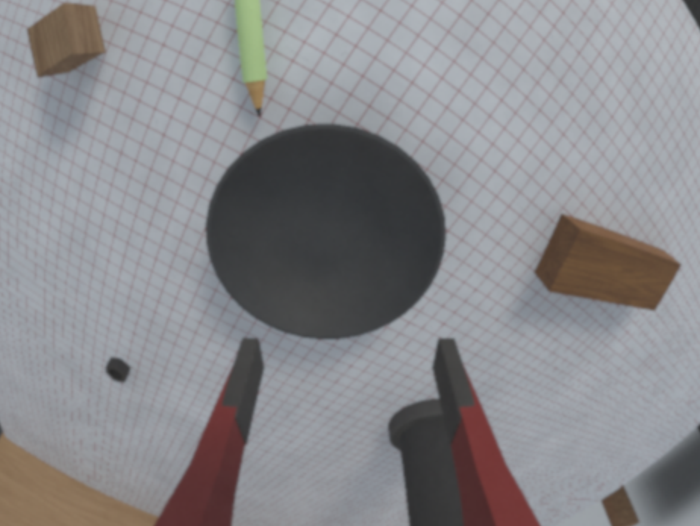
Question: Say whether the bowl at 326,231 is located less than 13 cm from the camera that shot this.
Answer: no

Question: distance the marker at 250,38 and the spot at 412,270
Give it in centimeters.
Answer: 18.5

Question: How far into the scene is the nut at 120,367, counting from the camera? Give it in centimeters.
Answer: 31.9

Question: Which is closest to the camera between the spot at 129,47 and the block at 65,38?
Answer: block at 65,38

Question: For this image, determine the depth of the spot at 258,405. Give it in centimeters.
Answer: 36.2

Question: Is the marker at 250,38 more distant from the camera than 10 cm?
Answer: yes

